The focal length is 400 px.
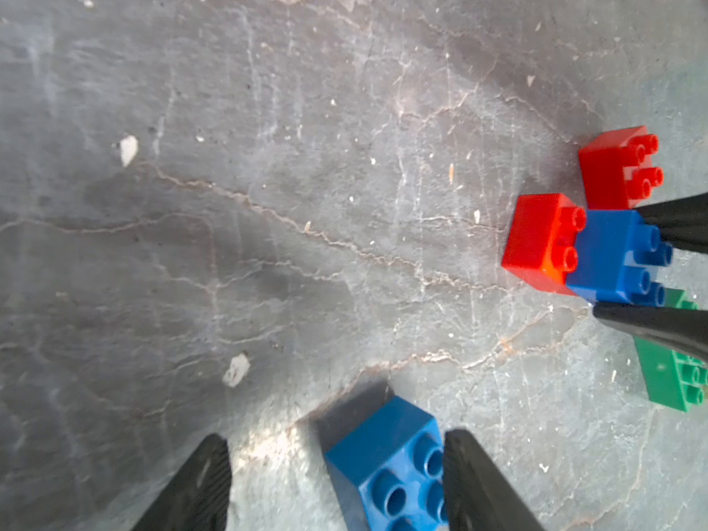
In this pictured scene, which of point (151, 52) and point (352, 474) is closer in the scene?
point (151, 52)

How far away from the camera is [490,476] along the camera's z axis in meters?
0.083

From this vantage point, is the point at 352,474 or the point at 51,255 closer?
the point at 51,255

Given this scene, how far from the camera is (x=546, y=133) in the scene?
0.188 meters

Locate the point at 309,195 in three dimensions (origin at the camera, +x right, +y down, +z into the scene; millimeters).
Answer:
(-13, -20, 118)

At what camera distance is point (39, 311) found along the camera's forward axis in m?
0.083

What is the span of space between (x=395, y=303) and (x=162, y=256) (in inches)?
3.05

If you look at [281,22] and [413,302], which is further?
[413,302]

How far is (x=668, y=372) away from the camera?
0.824ft

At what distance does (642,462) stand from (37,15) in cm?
35.4

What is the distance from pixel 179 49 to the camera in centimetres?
9.4

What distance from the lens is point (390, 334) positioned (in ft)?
0.465

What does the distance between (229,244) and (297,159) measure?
3.1 centimetres

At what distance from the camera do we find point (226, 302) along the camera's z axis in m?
0.107

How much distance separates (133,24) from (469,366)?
0.155 metres

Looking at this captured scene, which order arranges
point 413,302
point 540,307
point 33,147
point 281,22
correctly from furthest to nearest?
point 540,307 → point 413,302 → point 281,22 → point 33,147

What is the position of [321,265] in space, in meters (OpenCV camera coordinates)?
(-0.010, 0.000, 0.123)

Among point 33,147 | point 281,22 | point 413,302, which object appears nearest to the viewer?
point 33,147

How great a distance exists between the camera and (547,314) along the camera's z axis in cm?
19.8

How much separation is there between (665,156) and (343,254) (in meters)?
0.259

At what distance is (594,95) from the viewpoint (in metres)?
0.212

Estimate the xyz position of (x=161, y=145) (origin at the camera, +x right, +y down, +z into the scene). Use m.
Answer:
(-0.047, -0.028, 0.093)
